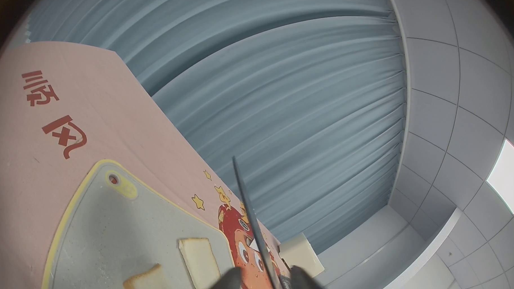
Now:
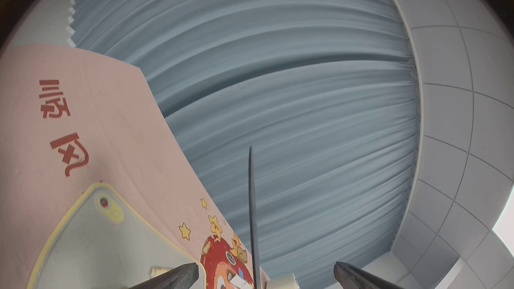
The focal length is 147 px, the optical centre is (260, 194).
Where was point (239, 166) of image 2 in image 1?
[231, 137]
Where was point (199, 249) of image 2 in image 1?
[215, 218]
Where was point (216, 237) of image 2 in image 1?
[226, 206]
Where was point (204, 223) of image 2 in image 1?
[213, 194]
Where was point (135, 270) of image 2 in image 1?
[161, 243]
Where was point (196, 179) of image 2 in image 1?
[194, 152]
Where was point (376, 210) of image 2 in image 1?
[370, 165]
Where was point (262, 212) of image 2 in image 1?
[261, 179]
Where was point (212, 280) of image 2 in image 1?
[234, 246]
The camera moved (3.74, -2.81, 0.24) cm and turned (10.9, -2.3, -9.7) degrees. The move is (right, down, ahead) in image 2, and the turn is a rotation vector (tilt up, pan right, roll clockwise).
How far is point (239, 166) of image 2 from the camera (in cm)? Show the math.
Same point in image 1: (231, 137)
Lens distortion: small
With the camera's turn undone = (231, 137) rotated by (-10.9, 2.3, 9.7) degrees = (246, 164)
Disparity in x = 246 − 239 = 7 px, too small to triangulate
Depth by eye ≈ 97.5 cm
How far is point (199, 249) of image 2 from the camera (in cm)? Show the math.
Same point in image 1: (215, 218)
Lens distortion: too large to triangulate
Depth by eye ≈ 30.1 cm
